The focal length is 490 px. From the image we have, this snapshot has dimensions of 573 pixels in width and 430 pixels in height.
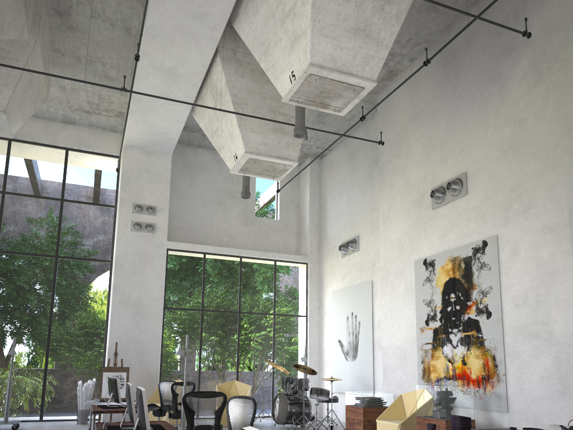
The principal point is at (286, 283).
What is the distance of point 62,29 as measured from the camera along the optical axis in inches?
414

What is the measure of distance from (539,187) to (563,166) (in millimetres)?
483

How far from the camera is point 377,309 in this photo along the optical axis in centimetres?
1282

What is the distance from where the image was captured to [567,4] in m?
7.65

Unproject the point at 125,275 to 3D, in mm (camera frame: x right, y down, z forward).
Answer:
(-4527, -215, 13782)

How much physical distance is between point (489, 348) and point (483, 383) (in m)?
0.63

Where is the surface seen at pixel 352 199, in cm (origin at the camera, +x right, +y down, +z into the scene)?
(195, -250, 1458)

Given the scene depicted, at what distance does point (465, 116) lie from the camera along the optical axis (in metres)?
9.63

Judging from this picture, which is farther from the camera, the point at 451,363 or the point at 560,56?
the point at 451,363

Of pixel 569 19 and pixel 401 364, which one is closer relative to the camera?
pixel 569 19

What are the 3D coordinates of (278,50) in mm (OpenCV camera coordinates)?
(-124, -3820, 8053)

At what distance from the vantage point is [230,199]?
16.2 meters

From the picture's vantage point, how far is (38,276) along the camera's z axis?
82.8 feet

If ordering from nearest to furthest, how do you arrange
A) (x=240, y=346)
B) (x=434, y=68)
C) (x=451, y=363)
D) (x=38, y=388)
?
(x=451, y=363) < (x=434, y=68) < (x=38, y=388) < (x=240, y=346)

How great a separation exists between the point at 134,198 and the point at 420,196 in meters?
8.13

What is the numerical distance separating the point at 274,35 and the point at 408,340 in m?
6.61

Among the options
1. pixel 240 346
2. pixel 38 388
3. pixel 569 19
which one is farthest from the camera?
pixel 240 346

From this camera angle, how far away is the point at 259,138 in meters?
10.2

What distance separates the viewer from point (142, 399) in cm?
461

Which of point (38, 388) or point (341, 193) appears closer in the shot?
point (341, 193)

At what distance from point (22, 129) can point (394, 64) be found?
10.5 m

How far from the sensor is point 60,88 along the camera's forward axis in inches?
503

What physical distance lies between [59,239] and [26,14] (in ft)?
23.3
